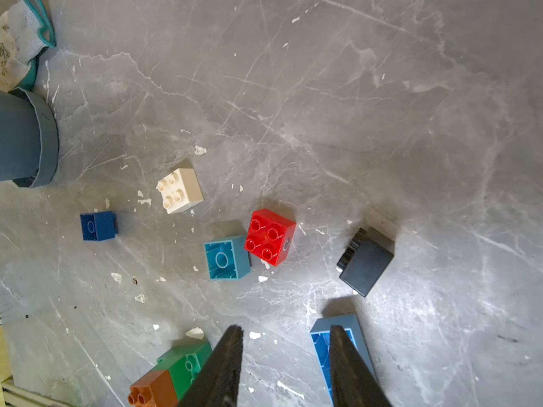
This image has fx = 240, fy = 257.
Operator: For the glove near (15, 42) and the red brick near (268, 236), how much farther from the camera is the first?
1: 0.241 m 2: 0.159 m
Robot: 2
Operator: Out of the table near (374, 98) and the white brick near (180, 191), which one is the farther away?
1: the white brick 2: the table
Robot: 1
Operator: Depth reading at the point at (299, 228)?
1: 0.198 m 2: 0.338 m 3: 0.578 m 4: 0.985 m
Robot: 1
